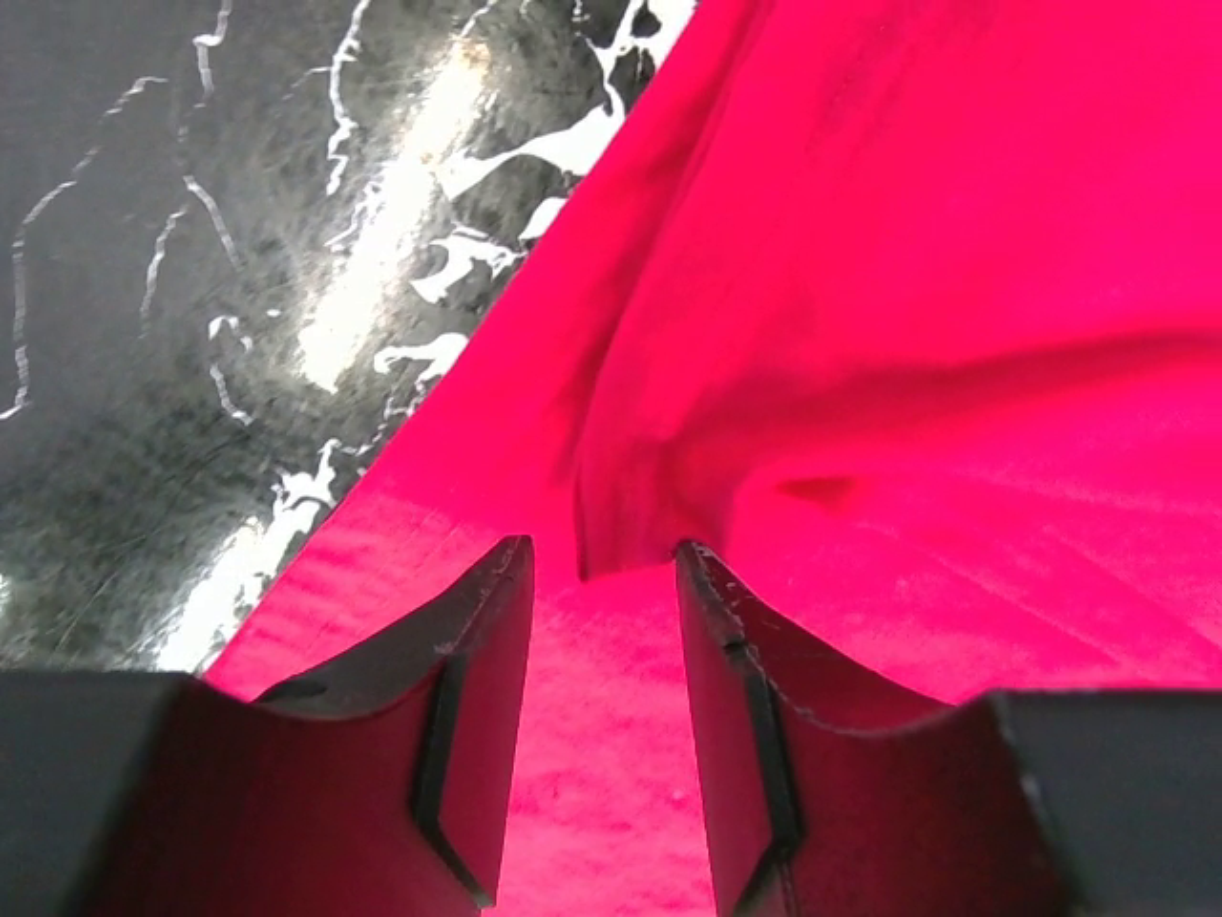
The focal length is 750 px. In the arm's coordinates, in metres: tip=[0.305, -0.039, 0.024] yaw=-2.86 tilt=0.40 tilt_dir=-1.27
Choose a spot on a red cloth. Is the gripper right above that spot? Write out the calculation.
Red cloth: at (867, 319)
Spot straight below the gripper: (605, 537)
Error right in the image ≈ 0.047 m
Error up in the image ≈ 0.048 m
Image right, in the arm's axes = (cos(yaw), sin(yaw)) = (cos(-2.86), sin(-2.86)) = (-0.961, -0.278)
Image up, in the arm's axes = (-sin(yaw), cos(yaw)) = (0.278, -0.961)
Move = error right * image right + error up * image up = 0.047 * (-0.961, -0.278) + 0.048 * (0.278, -0.961) = (-0.032, -0.059) m
New position = tip + move = (0.305, -0.039) + (-0.032, -0.059) = (0.273, -0.098) m
Length of the move = sqrt((-0.032)^2 + (-0.059)^2) = 0.067 m
Lined up (within 0.02 m)? 0.067 >= 0.02, so no
